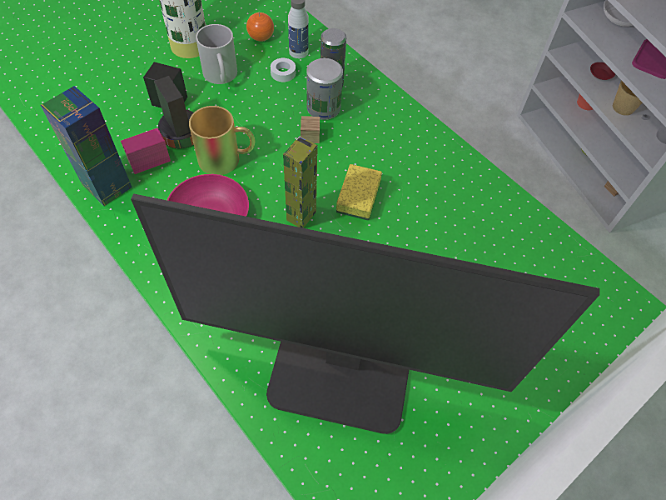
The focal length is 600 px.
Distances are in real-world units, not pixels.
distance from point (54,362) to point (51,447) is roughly 0.2 metres
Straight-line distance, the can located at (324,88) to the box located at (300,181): 0.3 metres.
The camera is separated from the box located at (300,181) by 1.0 metres.
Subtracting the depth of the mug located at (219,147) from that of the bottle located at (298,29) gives 0.2 metres.
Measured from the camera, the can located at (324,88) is 1.2 metres away.
